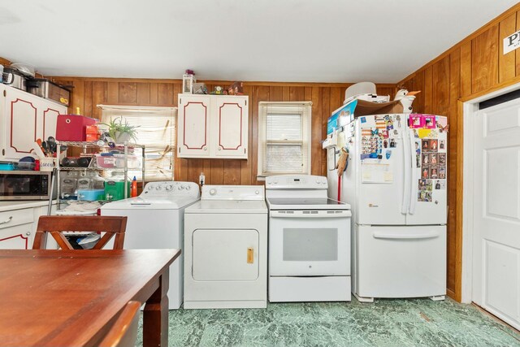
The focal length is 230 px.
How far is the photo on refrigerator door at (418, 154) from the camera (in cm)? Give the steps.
Edges: (417, 141), (418, 167)
Physical span ≈ 23.9 cm
Apparent span = √((418 - 417)² + (167 - 141)²) = 26 px
Depth = focal length × physical span / apparent span = 230 × 23.9 / 26 = 211.4 cm
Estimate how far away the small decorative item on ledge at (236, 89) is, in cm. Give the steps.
Edges: (227, 90), (242, 90)
Physical span ≈ 18.0 cm
Apparent span = 242 - 227 = 15 px
Depth = focal length × physical span / apparent span = 230 × 18.0 / 15 = 276.0 cm
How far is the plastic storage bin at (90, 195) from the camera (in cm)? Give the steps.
Edges: (77, 195), (104, 195)
Physical span ≈ 28.0 cm
Apparent span = 104 - 77 = 27 px
Depth = focal length × physical span / apparent span = 230 × 28.0 / 27 = 238.5 cm
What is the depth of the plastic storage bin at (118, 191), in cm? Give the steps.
Edges: (104, 190), (130, 190)
Physical span ≈ 28.5 cm
Apparent span = 130 - 104 = 26 px
Depth = focal length × physical span / apparent span = 230 × 28.5 / 26 = 252.1 cm
